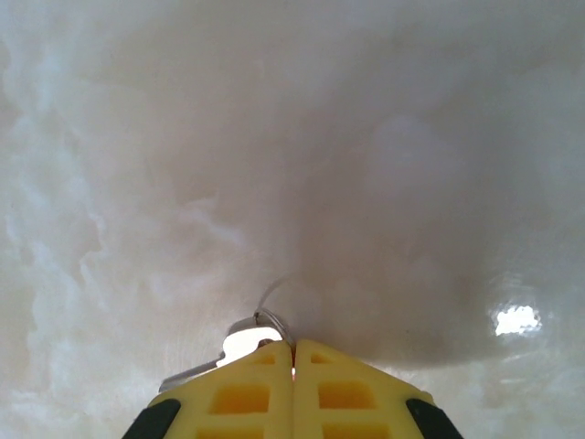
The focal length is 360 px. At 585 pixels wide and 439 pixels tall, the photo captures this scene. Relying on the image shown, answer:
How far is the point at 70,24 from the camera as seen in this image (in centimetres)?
8.8

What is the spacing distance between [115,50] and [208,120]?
29 mm

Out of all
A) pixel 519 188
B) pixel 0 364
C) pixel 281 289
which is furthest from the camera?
pixel 0 364

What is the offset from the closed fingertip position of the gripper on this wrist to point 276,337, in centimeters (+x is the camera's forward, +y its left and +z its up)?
(0.6, 0.5, 0.4)

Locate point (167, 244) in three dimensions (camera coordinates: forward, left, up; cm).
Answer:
(10.0, 3.5, -0.6)

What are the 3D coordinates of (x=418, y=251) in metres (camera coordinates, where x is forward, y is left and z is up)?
(0.082, -0.029, -0.006)

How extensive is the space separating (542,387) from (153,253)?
10.5 cm

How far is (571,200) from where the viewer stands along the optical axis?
2.79 inches

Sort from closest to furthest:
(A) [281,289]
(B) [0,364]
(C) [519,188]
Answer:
(C) [519,188] → (A) [281,289] → (B) [0,364]

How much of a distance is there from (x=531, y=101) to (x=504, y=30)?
14 mm

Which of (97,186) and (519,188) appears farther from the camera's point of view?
(97,186)

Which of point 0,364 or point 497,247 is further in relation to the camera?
point 0,364

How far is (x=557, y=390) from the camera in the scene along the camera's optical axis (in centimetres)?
8.3

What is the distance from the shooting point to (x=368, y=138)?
78mm

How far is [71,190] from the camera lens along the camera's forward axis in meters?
0.104

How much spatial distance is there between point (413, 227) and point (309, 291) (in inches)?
1.21

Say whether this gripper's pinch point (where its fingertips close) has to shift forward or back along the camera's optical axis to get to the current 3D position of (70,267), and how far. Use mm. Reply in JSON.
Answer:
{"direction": "forward", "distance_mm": 20}

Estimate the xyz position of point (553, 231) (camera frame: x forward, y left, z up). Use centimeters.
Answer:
(7.4, -5.4, -0.2)

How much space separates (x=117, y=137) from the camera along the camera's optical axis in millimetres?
94

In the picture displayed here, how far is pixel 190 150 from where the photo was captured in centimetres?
9.0

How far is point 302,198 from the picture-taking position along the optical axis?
8.6 centimetres

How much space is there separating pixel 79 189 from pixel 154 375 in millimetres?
64

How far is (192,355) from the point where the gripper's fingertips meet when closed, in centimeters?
3.6

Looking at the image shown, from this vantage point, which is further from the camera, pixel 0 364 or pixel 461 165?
pixel 0 364

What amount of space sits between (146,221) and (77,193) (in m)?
0.024

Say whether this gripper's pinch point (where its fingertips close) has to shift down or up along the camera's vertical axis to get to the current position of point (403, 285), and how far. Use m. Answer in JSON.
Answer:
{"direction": "up", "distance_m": 0.020}

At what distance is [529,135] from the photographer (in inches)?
2.74
